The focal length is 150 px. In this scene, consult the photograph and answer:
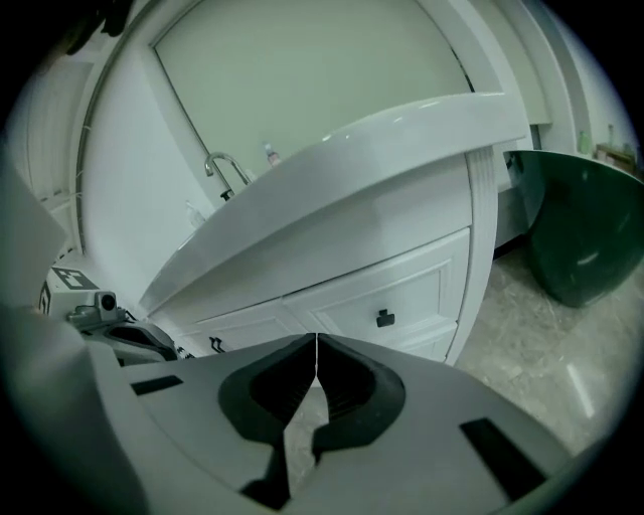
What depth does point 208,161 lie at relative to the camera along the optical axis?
324 millimetres

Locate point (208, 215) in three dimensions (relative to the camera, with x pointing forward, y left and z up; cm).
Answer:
(53.2, 46.9, 17.2)

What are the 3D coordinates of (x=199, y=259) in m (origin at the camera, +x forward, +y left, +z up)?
(0.141, 0.135, -0.002)

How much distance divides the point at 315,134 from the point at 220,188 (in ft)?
1.596

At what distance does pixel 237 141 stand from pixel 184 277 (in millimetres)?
667

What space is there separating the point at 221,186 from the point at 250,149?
22.0cm

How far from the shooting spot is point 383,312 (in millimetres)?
196

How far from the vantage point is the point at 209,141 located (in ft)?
1.654

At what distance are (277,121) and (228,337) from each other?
2.490 feet

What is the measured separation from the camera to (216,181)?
1.904ft

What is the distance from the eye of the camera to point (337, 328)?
0.736 ft

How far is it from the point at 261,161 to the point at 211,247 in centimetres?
61.6

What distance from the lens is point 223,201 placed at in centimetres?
60.1

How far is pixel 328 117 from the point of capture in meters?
0.468

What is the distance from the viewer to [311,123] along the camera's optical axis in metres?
0.483

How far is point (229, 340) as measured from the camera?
293 mm

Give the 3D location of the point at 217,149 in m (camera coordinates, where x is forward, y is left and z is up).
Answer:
(0.529, 0.480, 0.499)

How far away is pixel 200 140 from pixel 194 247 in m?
0.801
